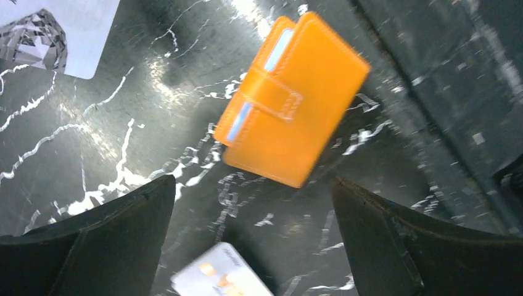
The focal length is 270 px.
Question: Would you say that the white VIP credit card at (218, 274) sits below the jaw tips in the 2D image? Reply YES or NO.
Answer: YES.

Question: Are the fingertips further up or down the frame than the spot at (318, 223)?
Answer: The fingertips are further up in the frame.

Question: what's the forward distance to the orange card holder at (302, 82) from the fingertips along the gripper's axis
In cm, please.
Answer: Approx. 6 cm.

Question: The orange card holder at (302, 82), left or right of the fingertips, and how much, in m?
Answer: 0.03 m right or so.

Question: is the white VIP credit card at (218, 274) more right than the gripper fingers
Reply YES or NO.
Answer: NO.

